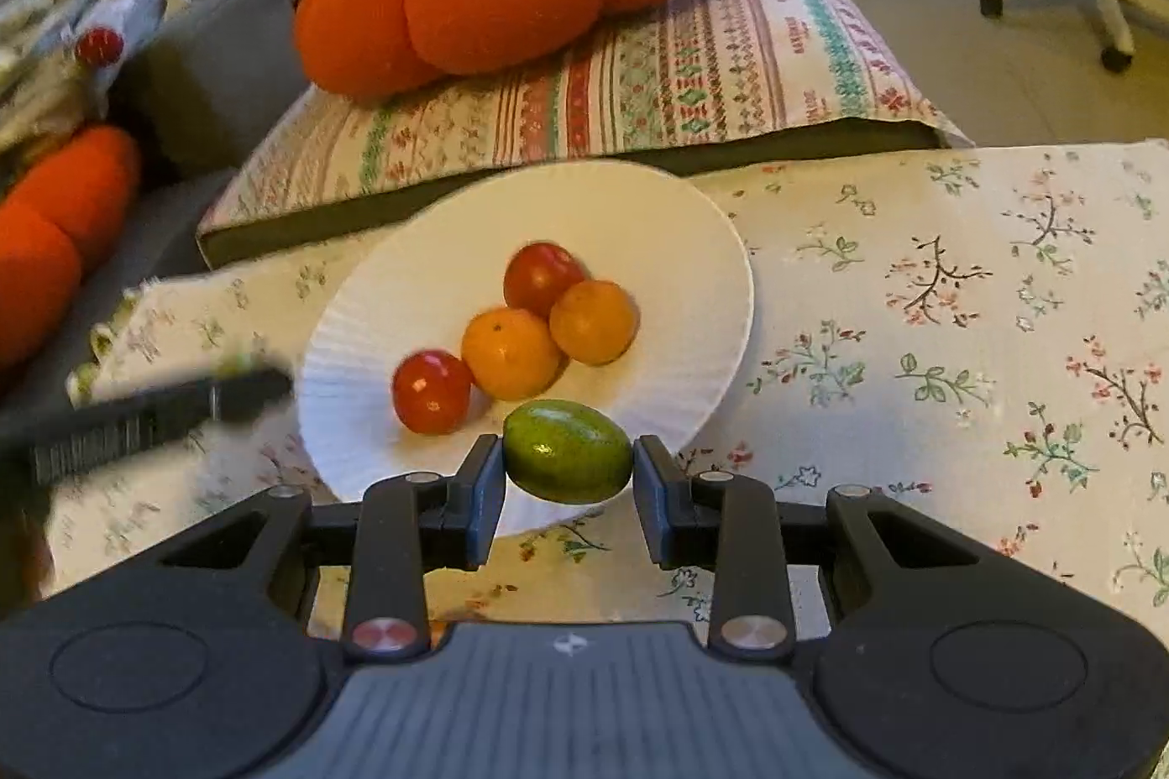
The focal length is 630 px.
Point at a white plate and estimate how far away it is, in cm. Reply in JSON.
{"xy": [681, 232], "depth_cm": 28.0}
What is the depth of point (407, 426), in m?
0.257
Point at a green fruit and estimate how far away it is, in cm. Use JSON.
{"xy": [566, 452], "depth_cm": 13.4}
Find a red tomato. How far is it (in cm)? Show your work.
Pixel: (432, 393)
Opposite edges: (432, 349), (432, 436)
Apparent size = 436 - 349 = 87 px
Real size ~ 3.7 cm
Depth = focal length * real size / apparent size = 630 * 3.7 / 87 = 26.8 cm
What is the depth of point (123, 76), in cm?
51.2
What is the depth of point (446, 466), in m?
0.247
